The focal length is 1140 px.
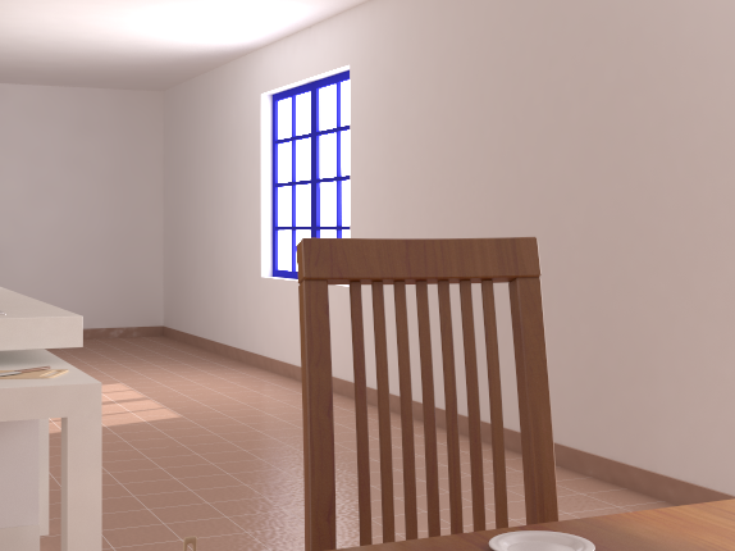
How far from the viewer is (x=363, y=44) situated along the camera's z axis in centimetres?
709

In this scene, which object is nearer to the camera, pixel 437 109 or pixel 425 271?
pixel 425 271

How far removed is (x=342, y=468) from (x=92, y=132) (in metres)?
7.03

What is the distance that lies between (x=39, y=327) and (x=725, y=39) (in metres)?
2.65

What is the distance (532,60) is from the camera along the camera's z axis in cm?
535

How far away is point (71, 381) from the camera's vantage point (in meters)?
3.22

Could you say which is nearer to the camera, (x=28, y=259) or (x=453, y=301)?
(x=453, y=301)

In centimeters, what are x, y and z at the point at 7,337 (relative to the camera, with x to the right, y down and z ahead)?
(-112, 19, 354)

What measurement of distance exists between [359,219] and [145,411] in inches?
69.6

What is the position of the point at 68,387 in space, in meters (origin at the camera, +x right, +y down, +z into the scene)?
(-0.83, 0.31, 3.15)

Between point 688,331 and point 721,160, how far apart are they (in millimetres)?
673

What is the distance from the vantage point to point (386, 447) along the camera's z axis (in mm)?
1483

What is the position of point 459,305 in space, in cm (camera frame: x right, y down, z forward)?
(49, 16, 604)

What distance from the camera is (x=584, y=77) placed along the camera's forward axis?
4.98 meters

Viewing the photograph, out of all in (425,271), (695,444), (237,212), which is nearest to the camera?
(425,271)

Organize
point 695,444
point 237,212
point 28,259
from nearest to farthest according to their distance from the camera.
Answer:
point 695,444
point 237,212
point 28,259

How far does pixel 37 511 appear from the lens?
3593mm

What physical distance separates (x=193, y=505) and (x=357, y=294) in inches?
124

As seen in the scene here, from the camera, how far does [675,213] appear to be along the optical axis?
176 inches

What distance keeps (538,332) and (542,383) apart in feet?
0.23

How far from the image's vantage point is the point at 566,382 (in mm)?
5158

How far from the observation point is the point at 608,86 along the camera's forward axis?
4.82m

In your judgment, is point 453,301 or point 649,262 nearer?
point 649,262
